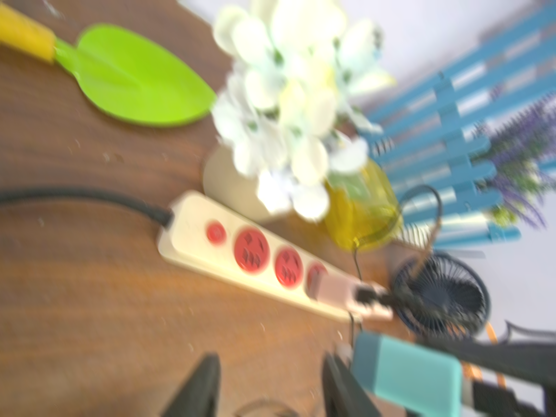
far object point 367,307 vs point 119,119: point 367,307
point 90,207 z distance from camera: 16 centimeters
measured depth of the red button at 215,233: 18 centimeters
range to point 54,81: 17 centimeters
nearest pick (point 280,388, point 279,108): point 279,108
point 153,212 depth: 17 centimeters
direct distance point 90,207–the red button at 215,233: 9 centimeters
